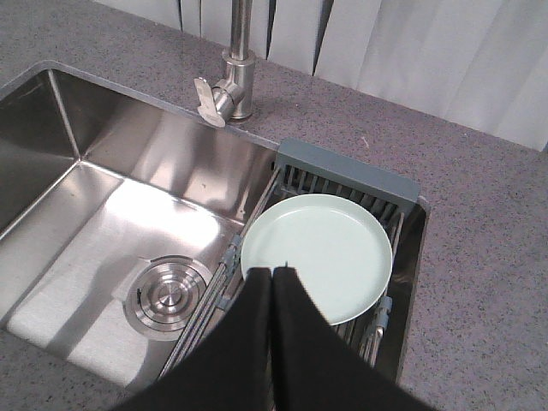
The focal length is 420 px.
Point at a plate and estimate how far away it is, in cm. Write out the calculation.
Position in the image: (320, 235)
Edges: (258, 218), (386, 286)
Apparent size = sqrt((386 - 258)^2 + (286 - 218)^2) = 145 px
Physical size ≈ 17.9 cm
Depth = focal length * physical size / apparent size = 420 * 17.9 / 145 = 51.8 cm
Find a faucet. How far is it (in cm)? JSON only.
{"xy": [225, 102], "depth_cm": 53.4}
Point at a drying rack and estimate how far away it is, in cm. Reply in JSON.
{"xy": [306, 169], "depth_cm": 57.0}
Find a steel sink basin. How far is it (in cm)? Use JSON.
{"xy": [124, 193], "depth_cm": 74.2}
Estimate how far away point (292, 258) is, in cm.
53.1
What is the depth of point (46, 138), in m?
0.687
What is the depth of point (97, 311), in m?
0.613
